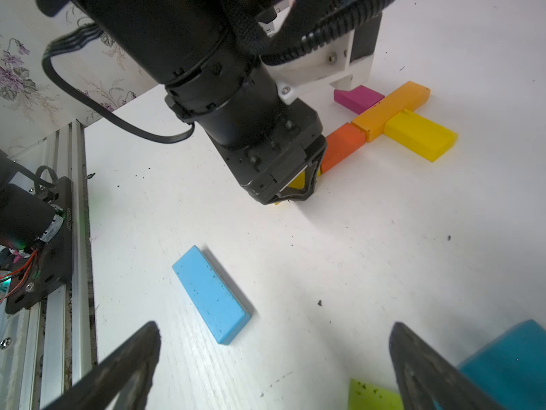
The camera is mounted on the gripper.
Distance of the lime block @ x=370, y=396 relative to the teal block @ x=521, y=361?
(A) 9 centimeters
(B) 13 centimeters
A

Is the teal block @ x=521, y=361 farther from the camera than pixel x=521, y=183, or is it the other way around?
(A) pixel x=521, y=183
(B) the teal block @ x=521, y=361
A

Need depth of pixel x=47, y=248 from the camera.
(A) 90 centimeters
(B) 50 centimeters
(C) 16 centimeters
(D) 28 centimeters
D

